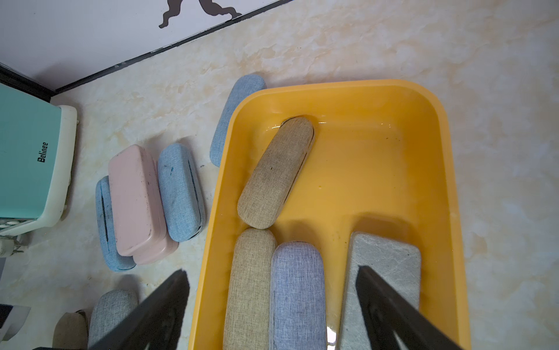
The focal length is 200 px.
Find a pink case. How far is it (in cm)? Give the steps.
Position in the image: (138, 216)
Endpoints: (112, 209), (160, 198)
Size in the image = √((160 − 112)² + (209 − 198)²) = 49 px
True size ≈ 7.8 cm
Depth = focal length × true size / size in the image = 200 × 7.8 / 49 = 31.8 cm
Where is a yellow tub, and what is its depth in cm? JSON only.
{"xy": [375, 184], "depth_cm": 26.6}
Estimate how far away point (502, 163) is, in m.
0.235
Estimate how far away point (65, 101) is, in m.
0.572
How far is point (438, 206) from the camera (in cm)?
20.0
